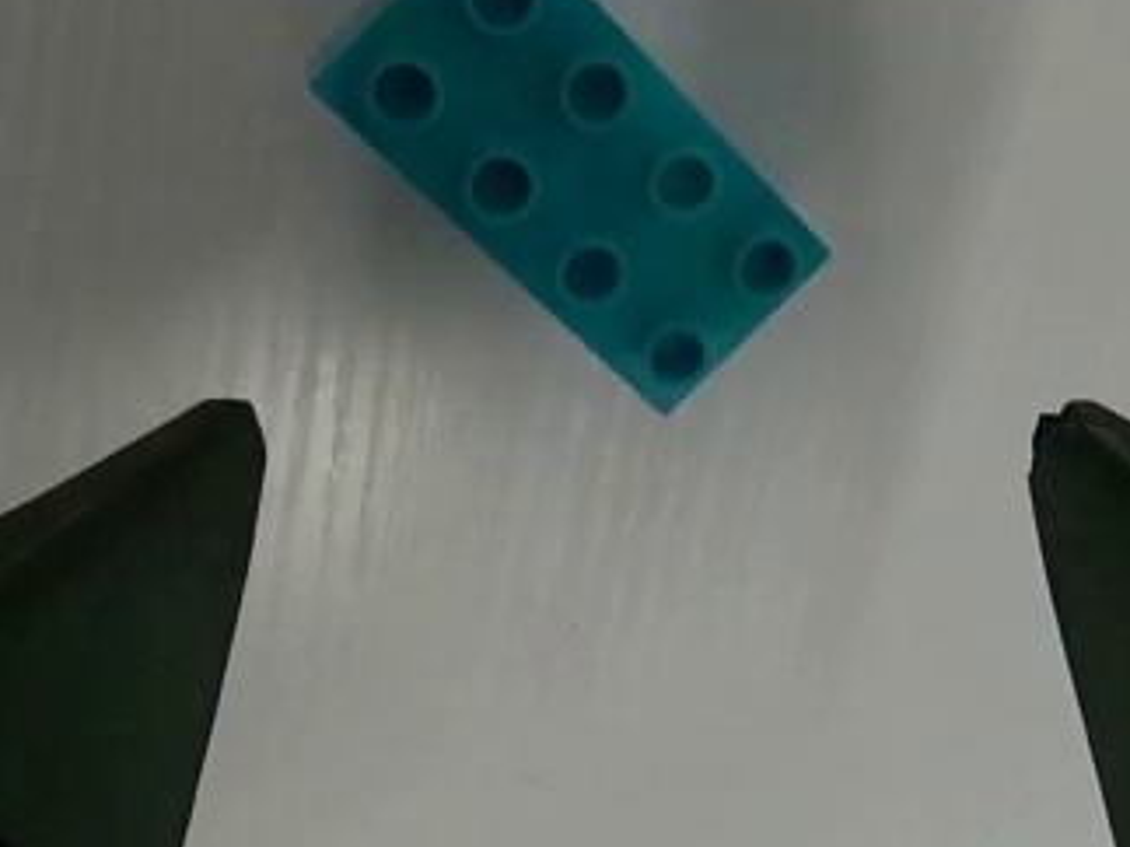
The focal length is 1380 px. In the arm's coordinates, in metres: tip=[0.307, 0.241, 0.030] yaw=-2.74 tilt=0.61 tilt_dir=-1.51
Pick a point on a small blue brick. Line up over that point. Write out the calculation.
Small blue brick: at (488, 82)
Going straight down, the gripper lands at: (589, 354)
Gap right in the image: about -0.012 m
Gap up in the image: about 0.036 m
Image right, in the arm's axes = (cos(yaw), sin(yaw)) = (cos(-2.74), sin(-2.74)) = (-0.920, -0.391)
Image up, in the arm's axes = (-sin(yaw), cos(yaw)) = (0.391, -0.920)
Move = gap right * image right + gap up * image up = -0.012 * (-0.920, -0.391) + 0.036 * (0.391, -0.920) = (0.025, -0.028) m
Target = tip + move = (0.307, 0.241) + (0.025, -0.028) = (0.332, 0.213) m
Length of the move = sqrt(0.025^2 + (-0.028)^2) = 0.038 m
Lined up already (within 0.02 m)? 0.038 >= 0.02, so no
